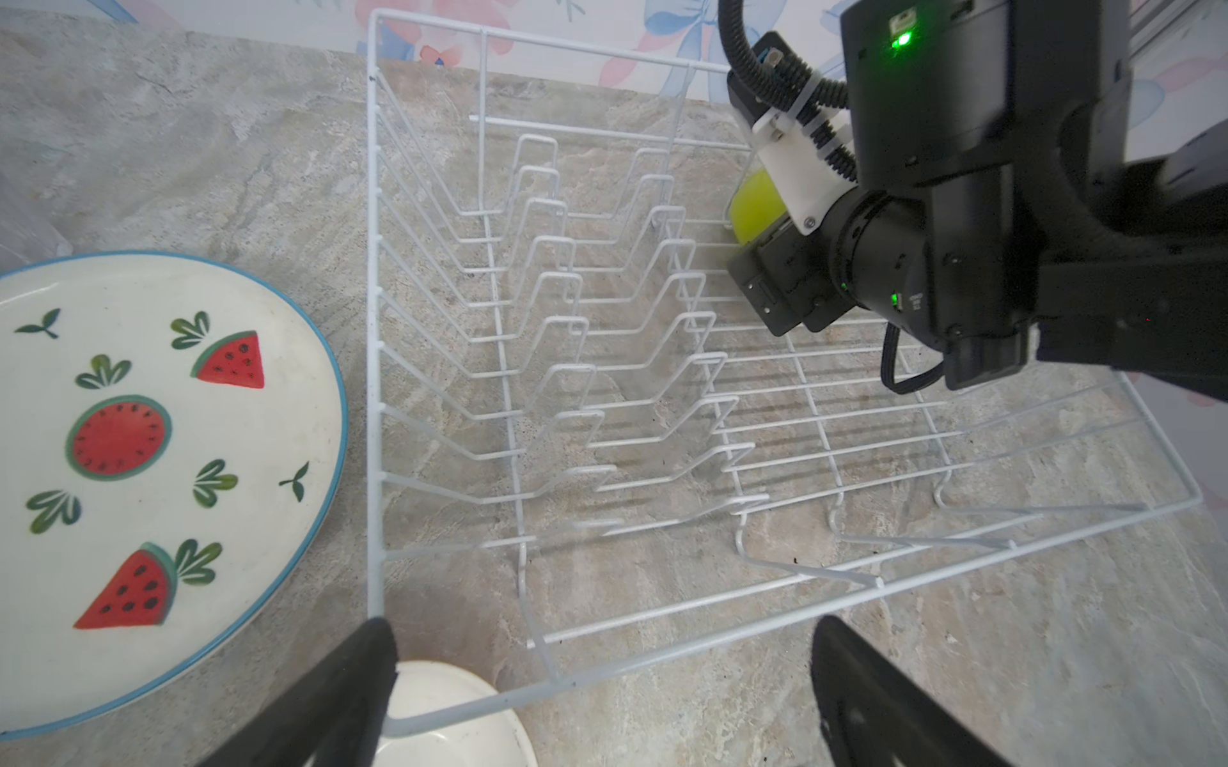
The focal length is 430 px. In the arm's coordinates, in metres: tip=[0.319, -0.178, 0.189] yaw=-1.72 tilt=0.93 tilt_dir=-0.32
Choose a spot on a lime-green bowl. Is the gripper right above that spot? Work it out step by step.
Lime-green bowl: at (753, 206)
Spot straight below the gripper: (532, 626)
Offset right in the image ≈ 0.162 m
Offset up in the image ≈ 0.298 m
Image right, in the arm's axes = (cos(yaw), sin(yaw)) = (cos(-1.72), sin(-1.72)) = (-0.149, -0.989)
Image up, in the arm's axes = (-sin(yaw), cos(yaw)) = (0.989, -0.149)
Move = offset right × image right + offset up × image up = 0.162 × (-0.149, -0.989) + 0.298 × (0.989, -0.149) = (0.271, -0.205) m
New position = tip + move = (0.319, -0.178) + (0.271, -0.205) = (0.590, -0.383) m
Length of the move = √(0.271² + (-0.205)²) = 0.340 m
Lined up (within 0.02 m)? 0.340 ≥ 0.02, so no
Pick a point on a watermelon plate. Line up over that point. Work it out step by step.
Watermelon plate: at (133, 465)
Spot straight below the gripper: (532, 626)
Offset right in the image ≈ -0.199 m
Offset up in the image ≈ 0.068 m
Image right, in the arm's axes = (cos(yaw), sin(yaw)) = (cos(-1.72), sin(-1.72)) = (-0.149, -0.989)
Image up, in the arm's axes = (-sin(yaw), cos(yaw)) = (0.989, -0.149)
Move = offset right × image right + offset up × image up = -0.199 × (-0.149, -0.989) + 0.068 × (0.989, -0.149) = (0.097, 0.187) m
New position = tip + move = (0.319, -0.178) + (0.097, 0.187) = (0.416, 0.009) m
Length of the move = √(0.097² + 0.187²) = 0.211 m
Lined up before the move (within 0.02 m)? 0.211 ≥ 0.02, so no
